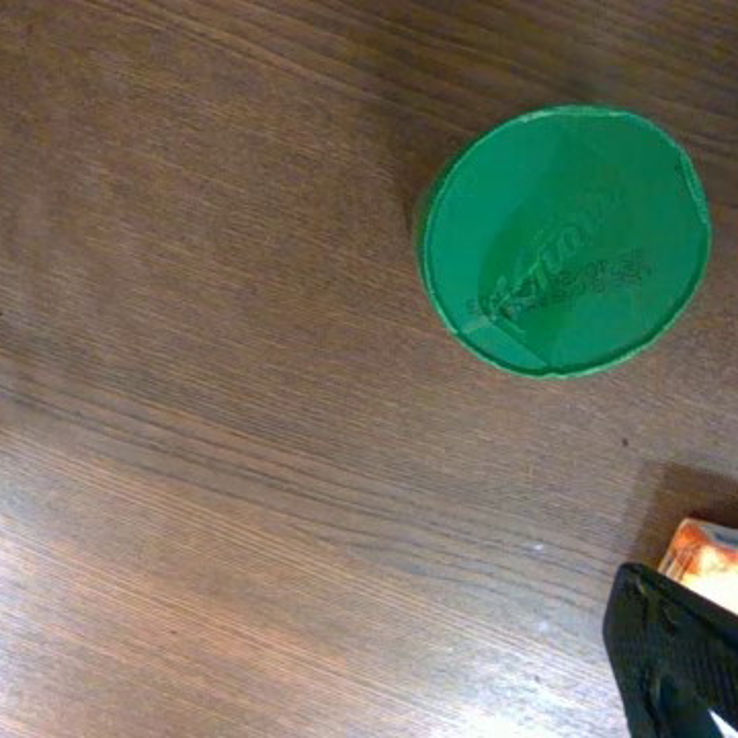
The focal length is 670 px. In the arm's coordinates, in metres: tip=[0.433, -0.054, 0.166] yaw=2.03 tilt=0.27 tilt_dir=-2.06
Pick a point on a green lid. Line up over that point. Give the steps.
Green lid: at (564, 214)
Where the gripper would land: (349, 354)
Gap right in the image ≈ 0.054 m
Gap up in the image ≈ 0.055 m
Image right, in the arm's axes = (cos(yaw), sin(yaw)) = (cos(2.03), sin(2.03)) = (-0.443, 0.896)
Image up, in the arm's axes = (-sin(yaw), cos(yaw)) = (-0.896, -0.443)
Move = gap right · image right + gap up · image up = 0.054 · (-0.443, 0.896) + 0.055 · (-0.896, -0.443) = (-0.073, 0.024) m
Target = tip + move = (0.433, -0.054) + (-0.073, 0.024) = (0.360, -0.030) m
Distance to move = √((-0.073)² + 0.024²) = 0.077 m
Lined up to begin with (within 0.02 m)? 0.077 ≥ 0.02, so no
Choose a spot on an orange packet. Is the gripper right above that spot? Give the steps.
Orange packet: at (724, 562)
Where the gripper would land: (349, 354)
Gap right in the image ≈ 0.135 m
Gap up in the image ≈ -0.063 m
Image right, in the arm's axes = (cos(yaw), sin(yaw)) = (cos(2.03), sin(2.03)) = (-0.443, 0.896)
Image up, in the arm's axes = (-sin(yaw), cos(yaw)) = (-0.896, -0.443)
Move = gap right · image right + gap up · image up = 0.135 · (-0.443, 0.896) + (-0.063) · (-0.896, -0.443) = (-0.003, 0.149) m
Target = tip + move = (0.433, -0.054) + (-0.003, 0.149) = (0.430, 0.095) m
Distance to move = √((-0.003)² + 0.149²) = 0.149 m
Lined up (within 0.02 m)? 0.149 ≥ 0.02, so no
